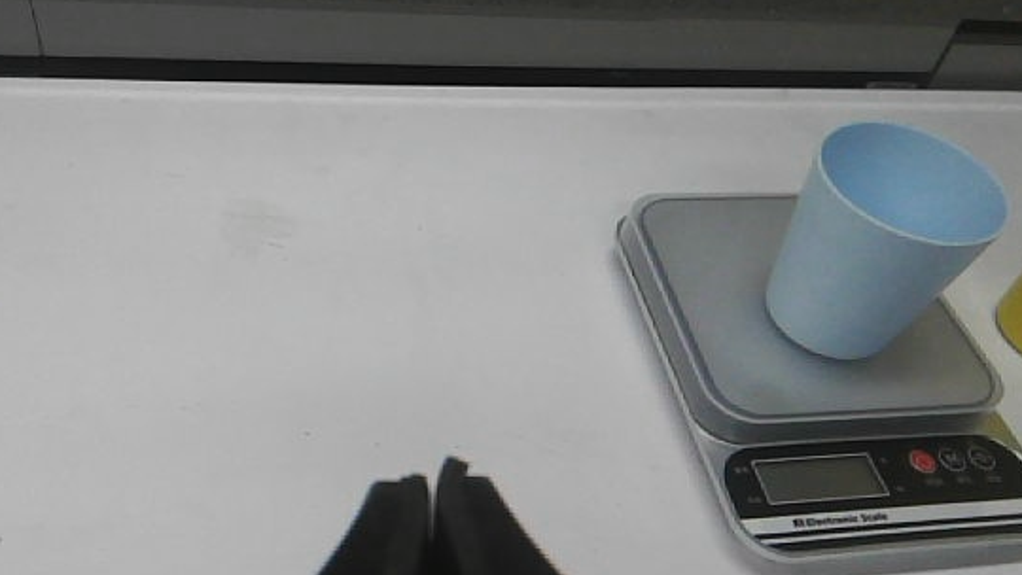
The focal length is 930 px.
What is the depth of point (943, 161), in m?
0.391
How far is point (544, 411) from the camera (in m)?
0.424
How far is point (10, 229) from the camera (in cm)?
46.6
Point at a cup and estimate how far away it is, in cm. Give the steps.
Location: (926, 205)
Edge pixels: (827, 354), (936, 136)
Size in pixels = √((936 - 827)² + (354 - 136)²) = 244 px
Actual size ≈ 10.1 cm
Depth = focal length · actual size / size in pixels = 930 · 10.1 / 244 = 38.5 cm
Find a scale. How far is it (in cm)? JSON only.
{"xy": [875, 453], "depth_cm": 40.1}
